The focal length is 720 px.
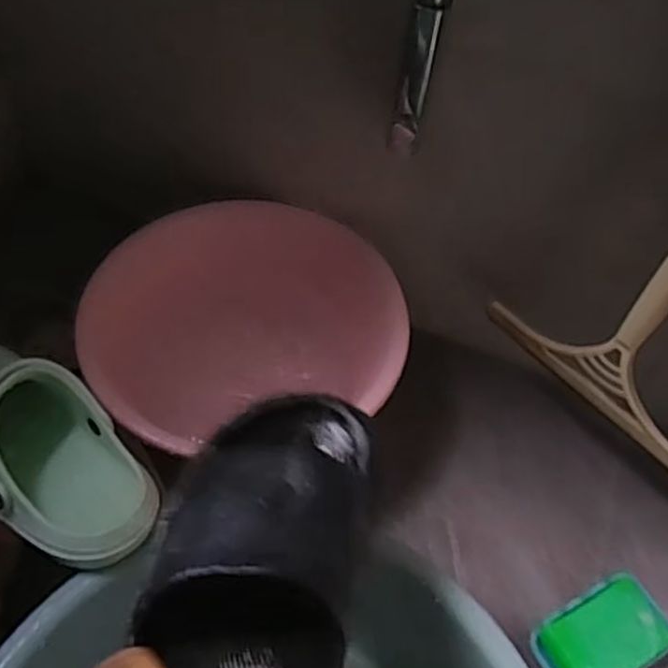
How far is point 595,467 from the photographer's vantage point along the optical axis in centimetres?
75.1

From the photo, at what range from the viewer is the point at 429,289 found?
0.78 meters

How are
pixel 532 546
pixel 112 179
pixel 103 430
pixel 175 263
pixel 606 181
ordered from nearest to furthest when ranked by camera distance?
pixel 103 430 < pixel 606 181 < pixel 532 546 < pixel 175 263 < pixel 112 179

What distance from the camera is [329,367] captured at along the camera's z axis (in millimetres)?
775

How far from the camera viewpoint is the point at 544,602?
64.8 cm

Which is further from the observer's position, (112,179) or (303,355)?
(112,179)

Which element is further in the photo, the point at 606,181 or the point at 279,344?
the point at 279,344

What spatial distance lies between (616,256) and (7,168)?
66.3cm

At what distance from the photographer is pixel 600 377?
0.64 metres

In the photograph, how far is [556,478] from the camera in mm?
740

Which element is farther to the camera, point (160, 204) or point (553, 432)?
point (160, 204)

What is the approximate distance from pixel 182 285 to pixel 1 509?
328 millimetres

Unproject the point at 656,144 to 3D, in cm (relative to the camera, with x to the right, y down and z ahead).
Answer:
(24.3, -14.3, 54.3)

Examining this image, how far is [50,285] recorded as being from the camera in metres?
0.89

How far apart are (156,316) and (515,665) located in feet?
1.53

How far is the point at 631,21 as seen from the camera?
1.665 feet

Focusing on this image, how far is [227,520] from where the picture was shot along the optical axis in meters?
0.36

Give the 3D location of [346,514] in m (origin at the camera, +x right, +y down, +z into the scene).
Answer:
(0.007, 0.096, 0.387)

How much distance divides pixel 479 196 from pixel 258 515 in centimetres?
41.5

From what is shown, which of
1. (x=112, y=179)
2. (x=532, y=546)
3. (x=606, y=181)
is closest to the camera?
(x=606, y=181)

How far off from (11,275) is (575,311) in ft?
2.13

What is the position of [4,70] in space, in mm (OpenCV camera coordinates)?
(-360, -288, 773)

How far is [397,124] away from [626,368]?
0.915 ft
